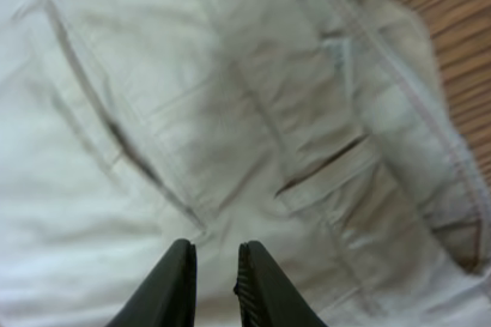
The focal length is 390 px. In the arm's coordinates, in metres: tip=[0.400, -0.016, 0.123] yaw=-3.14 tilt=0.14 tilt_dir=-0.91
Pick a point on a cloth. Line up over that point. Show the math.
Cloth: at (138, 78)
Going straight down, the gripper lands at: (235, 118)
Gap right in the picture ≈ -0.050 m
Gap up in the picture ≈ 0.019 m
Picture right, in the arm's axes = (cos(yaw), sin(yaw)) = (cos(-3.14), sin(-3.14)) = (-1.000, -0.002)
Picture up, in the arm's axes = (-sin(yaw), cos(yaw)) = (0.002, -1.000)
Move = gap right × picture right + gap up × picture up = -0.050 × (-1.000, -0.002) + 0.019 × (0.002, -1.000) = (0.050, -0.019) m
Goal = tip + move = (0.400, -0.016) + (0.050, -0.019) = (0.450, -0.035) m
Distance to move = √(0.050² + (-0.019)²) = 0.053 m
Lined up to begin with (within 0.02 m)? 0.053 ≥ 0.02, so no
